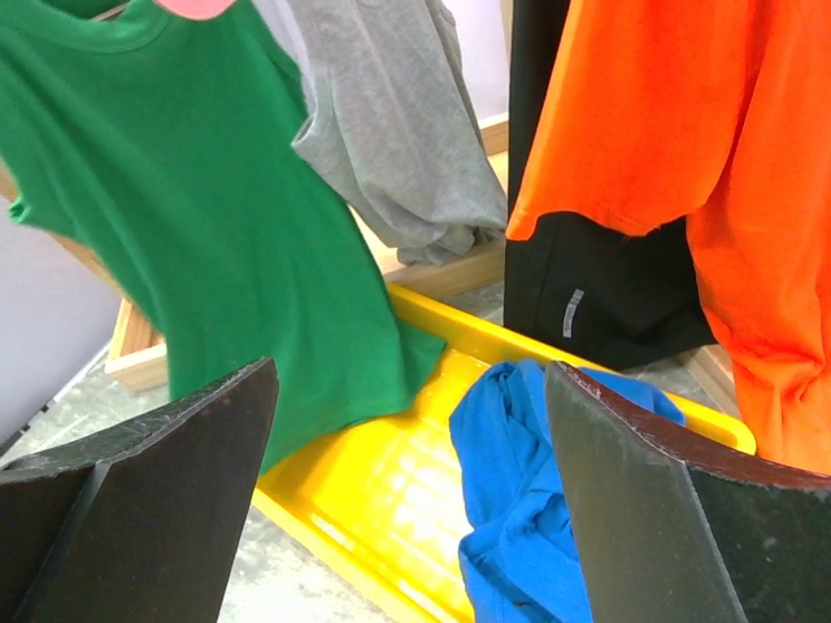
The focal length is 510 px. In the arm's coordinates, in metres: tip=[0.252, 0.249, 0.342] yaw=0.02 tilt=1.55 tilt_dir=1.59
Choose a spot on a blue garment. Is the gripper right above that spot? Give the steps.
Blue garment: at (517, 557)
Where the gripper would land: (525, 576)
Error right in the picture ≈ -0.004 m
Error up in the picture ≈ 0.012 m
Picture right, in the arm's axes = (cos(yaw), sin(yaw)) = (cos(0.02), sin(0.02)) = (1.000, 0.020)
Picture up, in the arm's axes = (-sin(yaw), cos(yaw)) = (-0.020, 1.000)
Move = error right * picture right + error up * picture up = -0.004 * (1.000, 0.020) + 0.012 * (-0.020, 1.000) = (-0.004, 0.012) m
Goal = tip + move = (0.252, 0.249) + (-0.004, 0.012) = (0.248, 0.261) m
Length of the move = sqrt((-0.004)^2 + 0.012^2) = 0.013 m
Lined up (within 0.02 m)? 0.013 < 0.02, so yes
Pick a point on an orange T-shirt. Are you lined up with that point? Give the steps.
Orange T-shirt: at (688, 109)
Where the gripper would land: (525, 576)
Error right in the picture ≈ 0.143 m
Error up in the picture ≈ 0.191 m
Picture right, in the arm's axes = (cos(yaw), sin(yaw)) = (cos(0.02), sin(0.02)) = (1.000, 0.020)
Picture up, in the arm's axes = (-sin(yaw), cos(yaw)) = (-0.020, 1.000)
Move = error right * picture right + error up * picture up = 0.143 * (1.000, 0.020) + 0.191 * (-0.020, 1.000) = (0.139, 0.194) m
Goal = tip + move = (0.252, 0.249) + (0.139, 0.194) = (0.391, 0.443) m
Length of the move = sqrt(0.139^2 + 0.194^2) = 0.239 m
Lined up (within 0.02 m)? 0.239 >= 0.02, so no
